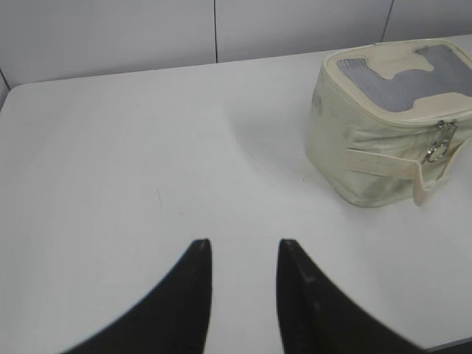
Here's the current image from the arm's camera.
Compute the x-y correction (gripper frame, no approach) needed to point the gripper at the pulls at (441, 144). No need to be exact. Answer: Right: 0.21 metres, then down: 0.04 metres
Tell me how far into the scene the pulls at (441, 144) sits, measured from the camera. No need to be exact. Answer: 0.38 metres
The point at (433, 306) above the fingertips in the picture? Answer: No
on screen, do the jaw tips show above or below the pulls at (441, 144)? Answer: Below
